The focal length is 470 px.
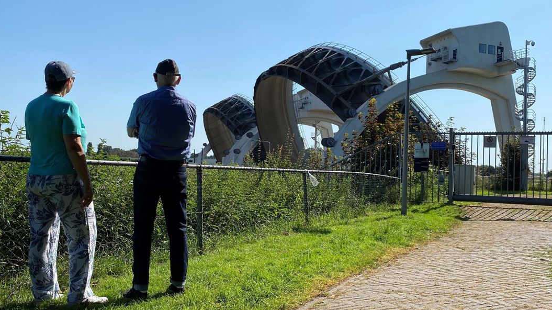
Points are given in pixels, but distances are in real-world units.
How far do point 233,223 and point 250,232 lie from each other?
13.0 inches

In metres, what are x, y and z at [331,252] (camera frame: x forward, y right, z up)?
(6.32, 0.74, -1.30)

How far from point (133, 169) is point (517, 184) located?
1691cm

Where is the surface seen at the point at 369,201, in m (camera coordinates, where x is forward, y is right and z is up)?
(13.34, 2.63, -1.31)

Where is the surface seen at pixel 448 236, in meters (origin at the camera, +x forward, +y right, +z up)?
(8.98, 3.28, -1.55)

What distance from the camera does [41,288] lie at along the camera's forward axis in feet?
12.5

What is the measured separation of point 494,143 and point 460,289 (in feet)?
34.4

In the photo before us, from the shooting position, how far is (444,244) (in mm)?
7949

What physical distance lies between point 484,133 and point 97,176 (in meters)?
11.7

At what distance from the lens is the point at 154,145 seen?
4064mm

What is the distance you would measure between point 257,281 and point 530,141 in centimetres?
1168

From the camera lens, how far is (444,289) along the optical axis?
187 inches

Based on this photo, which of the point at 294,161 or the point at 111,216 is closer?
the point at 111,216

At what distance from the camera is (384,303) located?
4.26 meters

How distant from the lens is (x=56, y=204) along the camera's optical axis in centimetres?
371

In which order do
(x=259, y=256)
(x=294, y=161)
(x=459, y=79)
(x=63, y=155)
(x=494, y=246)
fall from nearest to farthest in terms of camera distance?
(x=63, y=155), (x=259, y=256), (x=494, y=246), (x=294, y=161), (x=459, y=79)

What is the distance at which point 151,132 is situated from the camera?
4.09 metres

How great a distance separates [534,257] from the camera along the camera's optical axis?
664 centimetres

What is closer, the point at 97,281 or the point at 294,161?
the point at 97,281

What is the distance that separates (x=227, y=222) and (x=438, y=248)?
3345 mm

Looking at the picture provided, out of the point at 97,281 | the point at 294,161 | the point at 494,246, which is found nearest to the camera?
the point at 97,281

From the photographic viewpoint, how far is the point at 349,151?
2054cm

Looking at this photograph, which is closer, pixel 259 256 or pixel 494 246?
pixel 259 256
